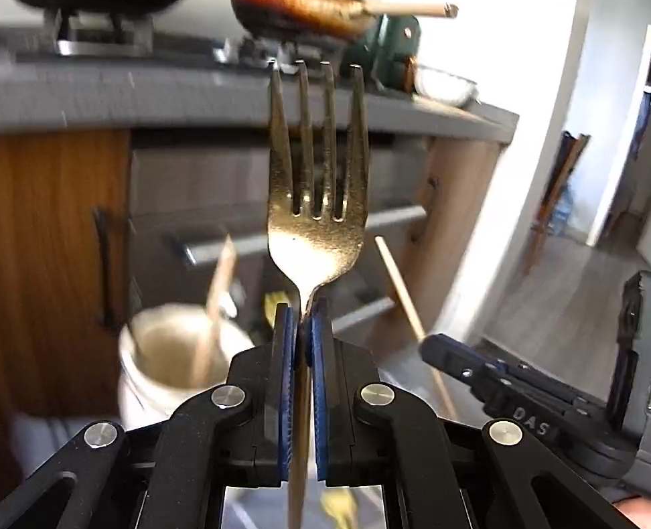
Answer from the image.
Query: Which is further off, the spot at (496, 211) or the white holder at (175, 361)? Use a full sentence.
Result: When the spot at (496, 211) and the white holder at (175, 361) are compared by camera distance, the farther is the spot at (496, 211).
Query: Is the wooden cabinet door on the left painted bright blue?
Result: No, it's brown wood.
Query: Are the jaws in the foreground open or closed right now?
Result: Closed on the fork's handle.
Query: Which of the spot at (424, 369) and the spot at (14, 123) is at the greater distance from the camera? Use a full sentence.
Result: Out of the spot at (424, 369) and the spot at (14, 123), the one further from the camera is the spot at (424, 369).
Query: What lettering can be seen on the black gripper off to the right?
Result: It has the letters "DAS" on it in a light color.
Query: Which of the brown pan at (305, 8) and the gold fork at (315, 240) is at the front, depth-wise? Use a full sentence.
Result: Between the brown pan at (305, 8) and the gold fork at (315, 240), the lens is nearest to the gold fork.
